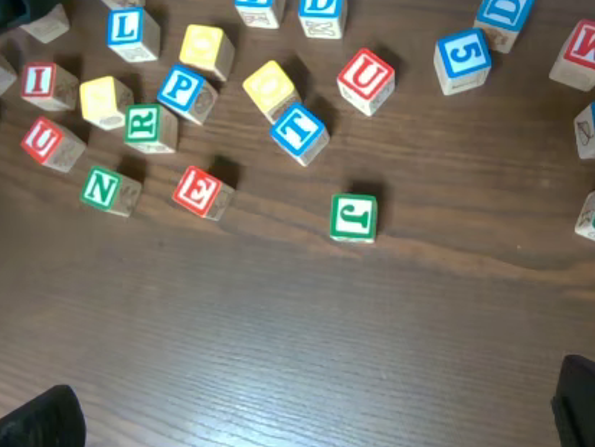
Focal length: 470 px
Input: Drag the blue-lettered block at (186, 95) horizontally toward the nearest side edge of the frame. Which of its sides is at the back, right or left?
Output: Right.
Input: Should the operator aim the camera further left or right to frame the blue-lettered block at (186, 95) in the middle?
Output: Left.
